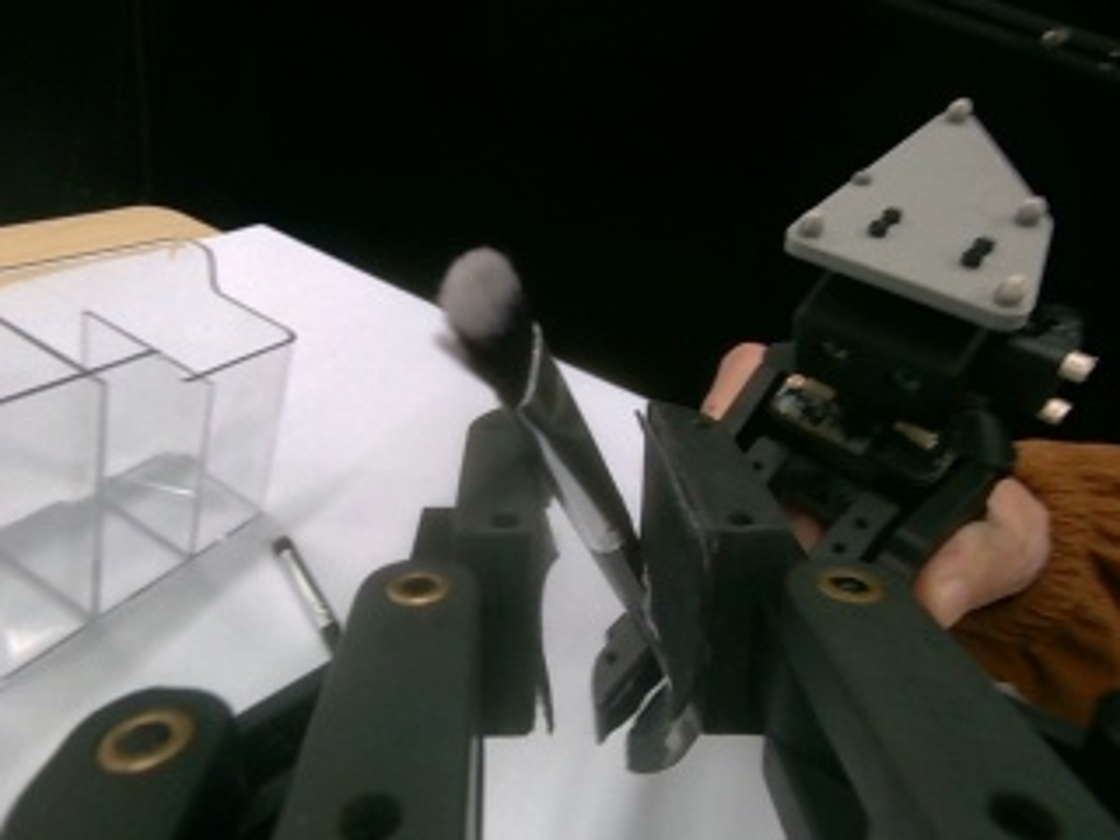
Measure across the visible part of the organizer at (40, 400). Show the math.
Physical size ≈ 11.4 cm
Opposite edges: (26, 268), (87, 623)
Size in pixels = √((87 − 26)² + (623 − 268)²) = 360 px
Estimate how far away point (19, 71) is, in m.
1.068
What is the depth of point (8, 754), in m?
0.209
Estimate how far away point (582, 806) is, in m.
0.250
